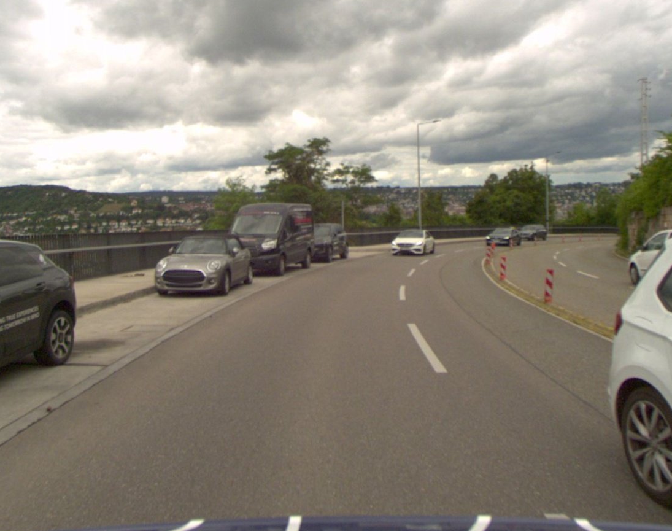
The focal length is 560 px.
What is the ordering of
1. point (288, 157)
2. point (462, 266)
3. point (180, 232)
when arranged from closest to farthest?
1. point (180, 232)
2. point (462, 266)
3. point (288, 157)

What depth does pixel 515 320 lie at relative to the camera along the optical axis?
10.5m

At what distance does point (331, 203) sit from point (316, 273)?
23.3 meters

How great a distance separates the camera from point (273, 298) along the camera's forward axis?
13343 millimetres

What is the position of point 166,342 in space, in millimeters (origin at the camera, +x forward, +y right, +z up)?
(8343, -2602, -1152)

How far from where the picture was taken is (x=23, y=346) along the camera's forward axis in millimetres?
5559

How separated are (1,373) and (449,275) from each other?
16360mm

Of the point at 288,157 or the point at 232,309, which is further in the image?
the point at 288,157

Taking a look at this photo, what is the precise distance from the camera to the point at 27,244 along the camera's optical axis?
1275 centimetres

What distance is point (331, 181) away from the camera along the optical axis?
50032 millimetres

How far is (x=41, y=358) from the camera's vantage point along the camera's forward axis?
6004mm

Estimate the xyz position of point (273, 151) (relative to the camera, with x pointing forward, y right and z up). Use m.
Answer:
(46.24, -5.41, 9.66)

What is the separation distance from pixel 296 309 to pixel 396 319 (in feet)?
7.42

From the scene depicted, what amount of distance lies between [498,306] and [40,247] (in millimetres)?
10721

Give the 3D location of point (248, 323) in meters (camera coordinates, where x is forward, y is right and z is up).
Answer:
(9.98, -1.61, -1.01)

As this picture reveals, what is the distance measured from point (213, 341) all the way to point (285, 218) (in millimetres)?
10771

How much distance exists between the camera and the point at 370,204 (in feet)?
166

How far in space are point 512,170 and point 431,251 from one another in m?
48.0

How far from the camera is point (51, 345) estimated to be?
613 centimetres

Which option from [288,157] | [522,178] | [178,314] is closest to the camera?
[178,314]

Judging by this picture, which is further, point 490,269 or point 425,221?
point 425,221

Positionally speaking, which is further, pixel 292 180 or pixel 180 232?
pixel 292 180

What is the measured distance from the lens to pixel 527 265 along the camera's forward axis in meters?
25.8
